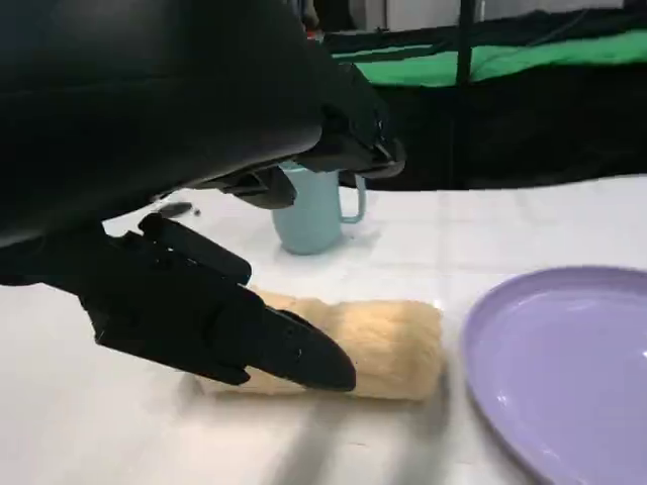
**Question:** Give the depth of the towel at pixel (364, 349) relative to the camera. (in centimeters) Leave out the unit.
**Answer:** 22.7

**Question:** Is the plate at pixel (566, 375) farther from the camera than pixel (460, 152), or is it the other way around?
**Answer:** pixel (460, 152)

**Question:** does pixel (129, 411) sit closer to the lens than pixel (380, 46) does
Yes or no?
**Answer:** Yes

